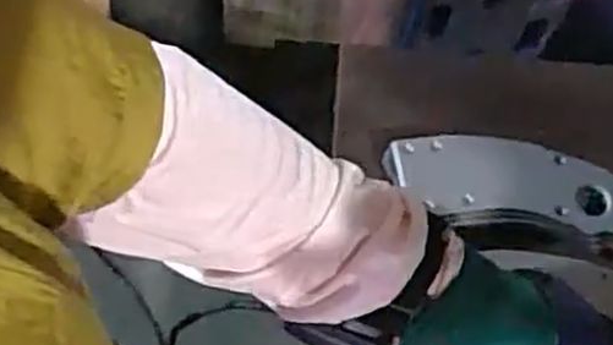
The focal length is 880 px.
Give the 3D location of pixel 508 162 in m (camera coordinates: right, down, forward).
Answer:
(0.150, -0.008, 0.650)

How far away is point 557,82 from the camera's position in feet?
2.378

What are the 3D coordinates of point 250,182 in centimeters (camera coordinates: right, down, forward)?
(-2.5, 0.5, 40.0)

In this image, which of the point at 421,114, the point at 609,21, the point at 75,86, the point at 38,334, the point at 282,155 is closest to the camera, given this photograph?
the point at 38,334

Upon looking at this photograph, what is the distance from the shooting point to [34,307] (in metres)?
0.263

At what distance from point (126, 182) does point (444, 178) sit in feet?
1.013

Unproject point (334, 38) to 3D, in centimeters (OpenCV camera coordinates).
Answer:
(4.4, -20.7, 136.1)

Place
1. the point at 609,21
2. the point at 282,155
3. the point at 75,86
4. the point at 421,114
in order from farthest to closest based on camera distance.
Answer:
the point at 609,21, the point at 421,114, the point at 282,155, the point at 75,86

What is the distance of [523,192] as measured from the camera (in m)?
0.642

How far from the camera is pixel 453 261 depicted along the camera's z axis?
17.55 inches

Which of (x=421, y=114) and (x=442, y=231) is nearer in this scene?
(x=442, y=231)

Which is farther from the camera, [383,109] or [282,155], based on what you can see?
[383,109]

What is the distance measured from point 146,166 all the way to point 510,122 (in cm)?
41.2

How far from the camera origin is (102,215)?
1.343 ft

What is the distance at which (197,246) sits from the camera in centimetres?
42.1

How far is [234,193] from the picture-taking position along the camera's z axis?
0.402 m

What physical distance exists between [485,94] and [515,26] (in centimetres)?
25.0

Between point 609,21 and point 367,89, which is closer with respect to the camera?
point 367,89

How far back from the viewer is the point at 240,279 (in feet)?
1.479

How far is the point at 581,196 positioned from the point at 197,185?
35.6cm

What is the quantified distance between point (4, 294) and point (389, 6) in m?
1.078

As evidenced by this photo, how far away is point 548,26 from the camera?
0.952 metres

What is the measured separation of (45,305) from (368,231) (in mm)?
196
